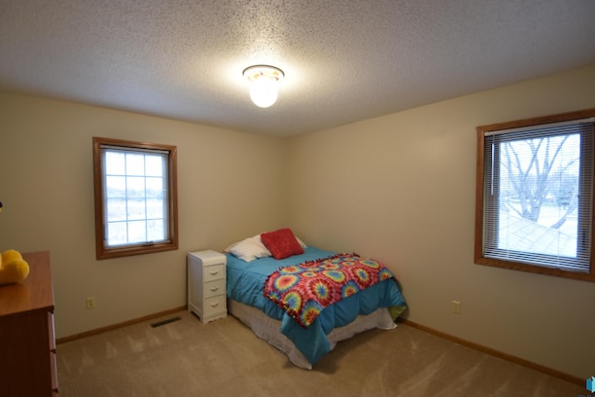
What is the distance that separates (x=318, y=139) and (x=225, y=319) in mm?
2658

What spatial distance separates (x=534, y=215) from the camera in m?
2.23

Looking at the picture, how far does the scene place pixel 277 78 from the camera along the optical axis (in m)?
2.04

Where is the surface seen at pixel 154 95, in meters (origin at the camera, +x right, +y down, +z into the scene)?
(-1.31, -0.94, 2.50)

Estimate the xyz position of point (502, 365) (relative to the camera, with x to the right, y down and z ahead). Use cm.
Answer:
(171, 139, 230)

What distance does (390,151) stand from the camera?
3.13 metres

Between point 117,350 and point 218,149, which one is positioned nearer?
point 117,350

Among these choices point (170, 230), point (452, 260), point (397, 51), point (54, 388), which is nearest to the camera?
point (54, 388)

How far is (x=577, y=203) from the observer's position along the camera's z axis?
2.03 m

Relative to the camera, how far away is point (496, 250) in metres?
2.44

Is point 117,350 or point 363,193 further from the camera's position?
point 363,193

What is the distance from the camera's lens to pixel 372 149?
3.30 metres

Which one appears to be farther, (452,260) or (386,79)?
(452,260)

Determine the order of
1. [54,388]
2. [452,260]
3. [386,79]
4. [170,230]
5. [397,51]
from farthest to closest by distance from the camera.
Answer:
[170,230]
[452,260]
[386,79]
[397,51]
[54,388]

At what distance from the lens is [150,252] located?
3.14 metres

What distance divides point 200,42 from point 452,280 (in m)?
2.92

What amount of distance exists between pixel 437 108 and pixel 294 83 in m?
1.52

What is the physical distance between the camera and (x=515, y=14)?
139 cm

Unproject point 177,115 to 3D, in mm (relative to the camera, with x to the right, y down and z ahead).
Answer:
(-1373, -950, 3121)

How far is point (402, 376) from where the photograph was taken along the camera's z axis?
218 centimetres

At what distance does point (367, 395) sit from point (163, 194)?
2.91 meters

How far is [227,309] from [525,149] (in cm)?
337

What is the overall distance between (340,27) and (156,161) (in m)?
2.66
